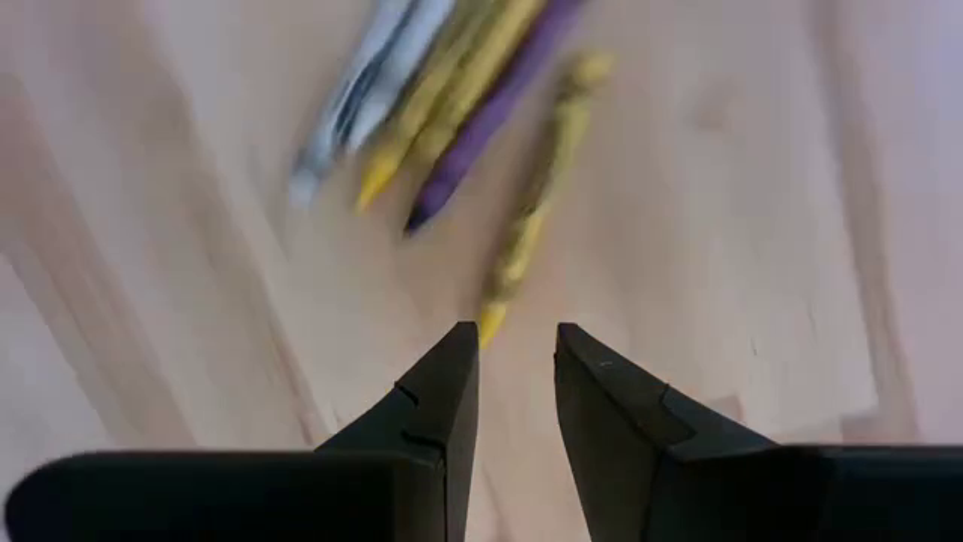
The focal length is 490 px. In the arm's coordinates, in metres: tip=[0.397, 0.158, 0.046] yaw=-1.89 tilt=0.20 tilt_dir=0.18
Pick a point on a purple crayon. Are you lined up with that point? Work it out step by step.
Purple crayon: at (527, 59)
Going straight down, the gripper lands at: (526, 301)
Gap right in the image: about -0.001 m
Gap up in the image: about 0.070 m
Image right, in the arm's axes = (cos(yaw), sin(yaw)) = (cos(-1.89), sin(-1.89)) = (-0.314, -0.949)
Image up, in the arm's axes = (-sin(yaw), cos(yaw)) = (0.949, -0.314)
Move = gap right * image right + gap up * image up = -0.001 * (-0.314, -0.949) + 0.070 * (0.949, -0.314) = (0.067, -0.021) m
Goal = tip + move = (0.397, 0.158) + (0.067, -0.021) = (0.464, 0.137) m
Length of the move = sqrt(0.067^2 + (-0.021)^2) = 0.070 m
Lined up (within 0.02 m)? 0.070 >= 0.02, so no
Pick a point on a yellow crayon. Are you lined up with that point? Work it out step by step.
Yellow crayon: at (590, 70)
Going straight down, the gripper lands at: (526, 301)
Gap right in the image: about 0.016 m
Gap up in the image: about 0.069 m
Image right, in the arm's axes = (cos(yaw), sin(yaw)) = (cos(-1.89), sin(-1.89)) = (-0.314, -0.949)
Image up, in the arm's axes = (-sin(yaw), cos(yaw)) = (0.949, -0.314)
Move = gap right * image right + gap up * image up = 0.016 * (-0.314, -0.949) + 0.069 * (0.949, -0.314) = (0.060, -0.037) m
Goal = tip + move = (0.397, 0.158) + (0.060, -0.037) = (0.457, 0.121) m
Length of the move = sqrt(0.060^2 + (-0.037)^2) = 0.070 m
Lined up (within 0.02 m)? 0.070 >= 0.02, so no
